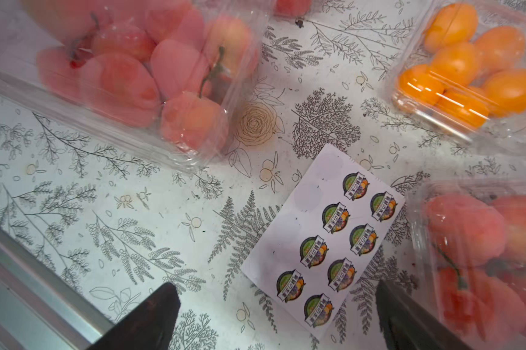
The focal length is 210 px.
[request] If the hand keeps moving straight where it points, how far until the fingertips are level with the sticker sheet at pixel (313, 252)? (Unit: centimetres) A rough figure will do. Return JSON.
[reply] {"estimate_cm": 5}
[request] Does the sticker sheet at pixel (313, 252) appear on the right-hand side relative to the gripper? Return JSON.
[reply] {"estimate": true}
